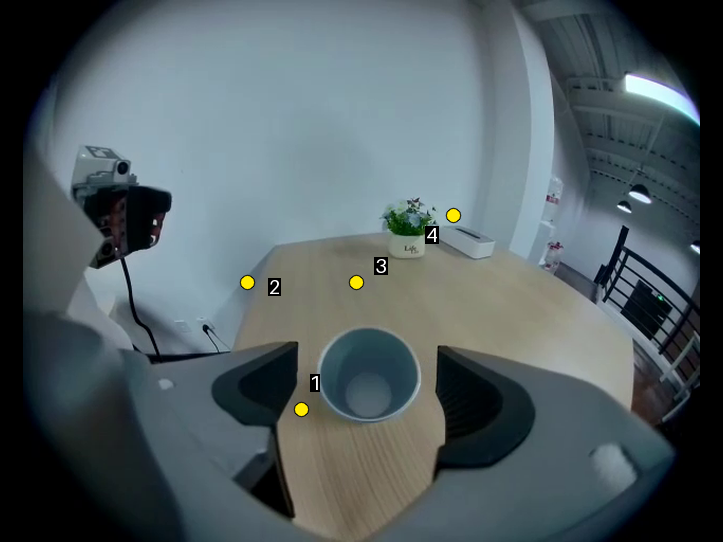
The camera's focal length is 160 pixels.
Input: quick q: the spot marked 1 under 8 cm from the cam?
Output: No
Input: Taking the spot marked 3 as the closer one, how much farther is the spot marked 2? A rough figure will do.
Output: Around 27 cm
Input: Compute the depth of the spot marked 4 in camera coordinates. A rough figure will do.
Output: Around 85 cm
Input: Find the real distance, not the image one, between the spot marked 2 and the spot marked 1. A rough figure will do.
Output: Around 72 cm
